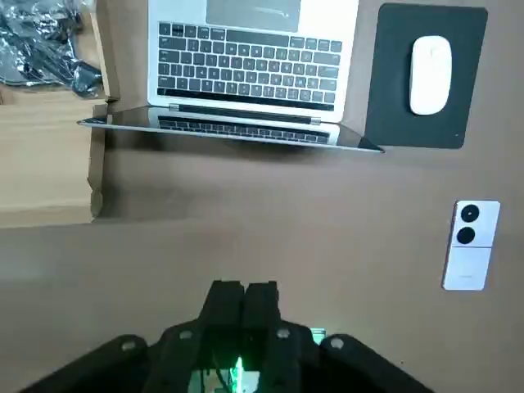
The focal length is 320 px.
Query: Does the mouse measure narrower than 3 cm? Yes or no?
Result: No.
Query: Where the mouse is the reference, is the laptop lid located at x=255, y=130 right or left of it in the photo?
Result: left
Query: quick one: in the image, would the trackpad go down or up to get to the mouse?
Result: down
